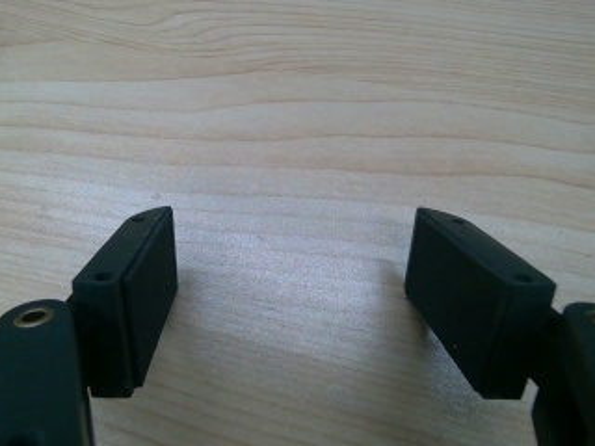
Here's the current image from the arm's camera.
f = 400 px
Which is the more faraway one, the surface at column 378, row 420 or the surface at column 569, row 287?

surface at column 569, row 287

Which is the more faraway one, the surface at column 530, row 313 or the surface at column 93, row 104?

surface at column 93, row 104

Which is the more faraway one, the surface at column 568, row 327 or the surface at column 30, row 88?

surface at column 30, row 88

